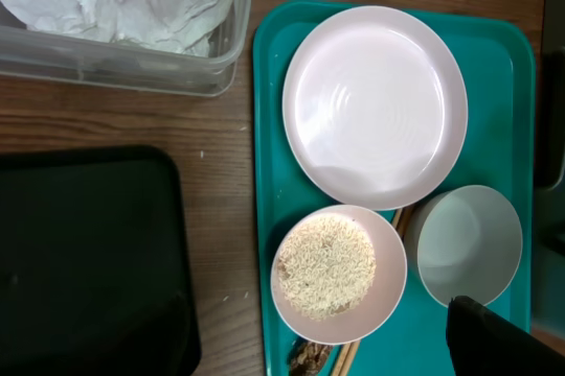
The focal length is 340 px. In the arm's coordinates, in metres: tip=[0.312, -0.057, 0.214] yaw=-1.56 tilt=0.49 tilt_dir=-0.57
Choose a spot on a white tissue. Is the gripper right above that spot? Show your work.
White tissue: pixel (165, 25)
Spot straight below the gripper: (248, 214)
Error right in the image ≈ -0.063 m
Error up in the image ≈ 0.146 m
Image right, in the arm's axes = (cos(yaw), sin(yaw)) = (cos(-1.56), sin(-1.56)) = (0.011, -1.000)
Image up, in the arm's axes = (-sin(yaw), cos(yaw)) = (1.000, 0.011)
Move = error right × image right + error up × image up = -0.063 × (0.011, -1.000) + 0.146 × (1.000, 0.011) = (0.145, 0.065) m
New position = tip + move = (0.312, -0.057) + (0.145, 0.065) = (0.457, 0.008) m
Distance to move = √(0.145² + 0.065²) = 0.159 m
Lined up (within 0.02 m)? 0.159 ≥ 0.02, so no
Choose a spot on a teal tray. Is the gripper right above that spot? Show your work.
Teal tray: pixel (405, 349)
Spot straight below the gripper: (248, 214)
Error right in the image ≈ 0.163 m
Error up in the image ≈ -0.150 m
Image right, in the arm's axes = (cos(yaw), sin(yaw)) = (cos(-1.56), sin(-1.56)) = (0.011, -1.000)
Image up, in the arm's axes = (-sin(yaw), cos(yaw)) = (1.000, 0.011)
Move = error right × image right + error up × image up = 0.163 × (0.011, -1.000) + (-0.150) × (1.000, 0.011) = (-0.148, -0.165) m
New position = tip + move = (0.312, -0.057) + (-0.148, -0.165) = (0.164, -0.222) m
Distance to move = √((-0.148)² + (-0.165)²) = 0.222 m
Lined up (within 0.02 m)? 0.222 ≥ 0.02, so no
